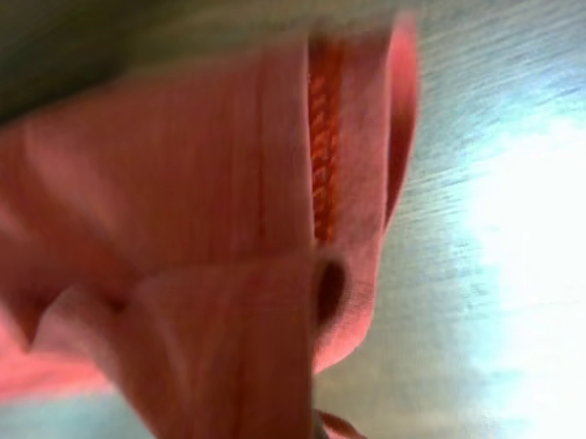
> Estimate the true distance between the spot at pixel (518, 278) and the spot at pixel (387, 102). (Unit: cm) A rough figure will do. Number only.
10
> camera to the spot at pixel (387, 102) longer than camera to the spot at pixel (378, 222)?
No
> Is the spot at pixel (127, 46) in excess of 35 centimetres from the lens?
No
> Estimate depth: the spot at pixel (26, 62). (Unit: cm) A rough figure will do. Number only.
15
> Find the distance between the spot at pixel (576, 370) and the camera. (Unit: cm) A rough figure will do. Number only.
22
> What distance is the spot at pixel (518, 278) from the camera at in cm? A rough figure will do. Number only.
19
